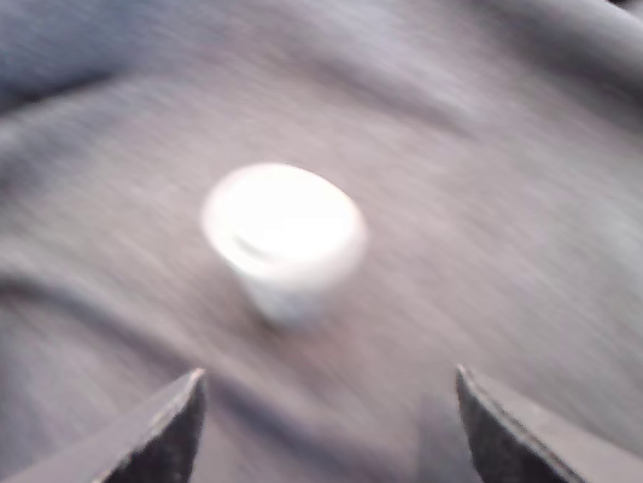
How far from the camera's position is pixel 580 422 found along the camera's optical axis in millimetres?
164

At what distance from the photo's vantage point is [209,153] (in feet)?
0.78

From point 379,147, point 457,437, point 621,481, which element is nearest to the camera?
point 621,481

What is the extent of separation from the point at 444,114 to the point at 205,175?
4.32 inches

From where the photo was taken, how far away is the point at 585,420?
6.45 inches

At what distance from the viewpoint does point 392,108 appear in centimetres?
25.4

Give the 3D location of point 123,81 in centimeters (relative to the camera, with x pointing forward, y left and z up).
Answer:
(26.4, 9.6, 7.7)

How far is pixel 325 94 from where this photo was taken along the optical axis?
0.853 ft

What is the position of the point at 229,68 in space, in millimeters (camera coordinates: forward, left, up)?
(271, 45, 85)

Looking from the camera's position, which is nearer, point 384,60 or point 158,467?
point 158,467

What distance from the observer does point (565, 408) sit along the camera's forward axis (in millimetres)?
166

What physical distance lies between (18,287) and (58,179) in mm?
55

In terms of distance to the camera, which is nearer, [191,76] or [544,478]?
[544,478]

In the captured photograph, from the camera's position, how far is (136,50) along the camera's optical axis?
266mm

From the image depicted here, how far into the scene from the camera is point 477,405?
116mm

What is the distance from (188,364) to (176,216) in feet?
0.21

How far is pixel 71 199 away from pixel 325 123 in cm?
11.3

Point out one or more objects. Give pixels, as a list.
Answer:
- grey coffee capsule (285,239)
